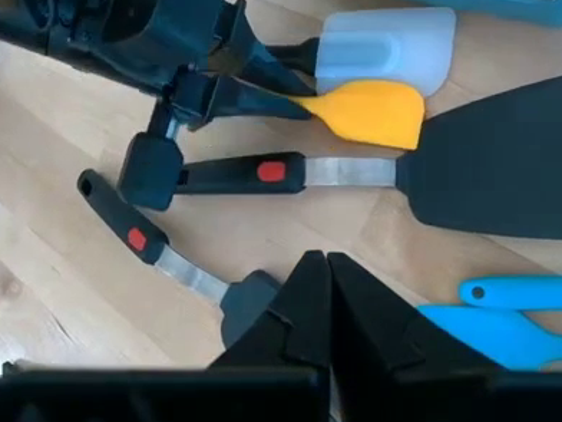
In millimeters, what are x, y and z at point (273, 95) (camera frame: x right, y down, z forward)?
(-5, -71, 283)

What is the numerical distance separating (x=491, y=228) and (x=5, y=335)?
1.441 ft

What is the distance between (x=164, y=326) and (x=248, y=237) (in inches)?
3.94

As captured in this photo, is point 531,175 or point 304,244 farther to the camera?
point 304,244

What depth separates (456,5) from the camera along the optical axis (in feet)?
0.84

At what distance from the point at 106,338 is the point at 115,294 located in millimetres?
36

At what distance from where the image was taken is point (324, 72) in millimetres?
299

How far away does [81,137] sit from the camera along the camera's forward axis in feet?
1.36

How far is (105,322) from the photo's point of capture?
1.268ft

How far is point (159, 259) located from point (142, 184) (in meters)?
0.09

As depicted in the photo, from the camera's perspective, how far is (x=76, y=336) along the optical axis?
15.81 inches

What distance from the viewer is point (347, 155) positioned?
0.30 m

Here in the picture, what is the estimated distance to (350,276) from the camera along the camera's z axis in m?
0.09

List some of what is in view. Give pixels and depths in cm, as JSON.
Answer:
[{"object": "black turner", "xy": [529, 154], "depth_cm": 22.0}]

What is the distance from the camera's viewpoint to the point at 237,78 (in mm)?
291

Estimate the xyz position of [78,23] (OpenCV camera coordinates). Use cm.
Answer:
(-9.8, -9.0, 22.2)

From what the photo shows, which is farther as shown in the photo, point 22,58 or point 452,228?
point 22,58

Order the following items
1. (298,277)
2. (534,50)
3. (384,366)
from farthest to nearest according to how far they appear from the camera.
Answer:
1. (534,50)
2. (298,277)
3. (384,366)
